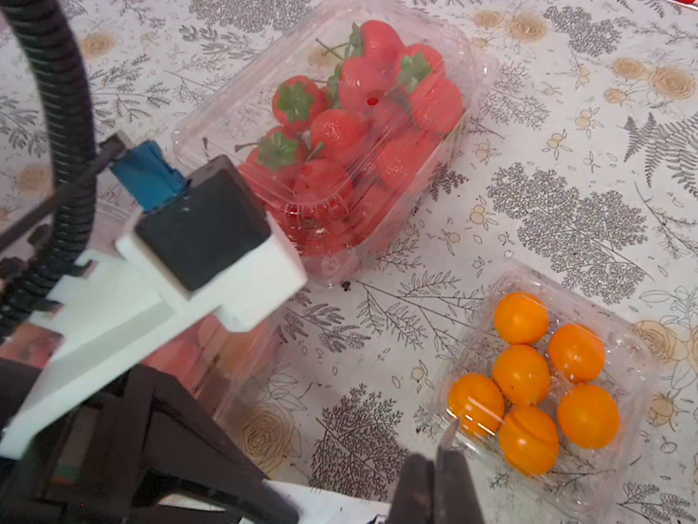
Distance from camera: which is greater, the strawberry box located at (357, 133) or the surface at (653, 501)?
strawberry box located at (357, 133)
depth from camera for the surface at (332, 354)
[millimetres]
319
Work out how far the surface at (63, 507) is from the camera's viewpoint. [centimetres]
14.9
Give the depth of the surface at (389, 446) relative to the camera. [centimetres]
28.6
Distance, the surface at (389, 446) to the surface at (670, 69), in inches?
15.5
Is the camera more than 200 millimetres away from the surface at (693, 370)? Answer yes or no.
Yes
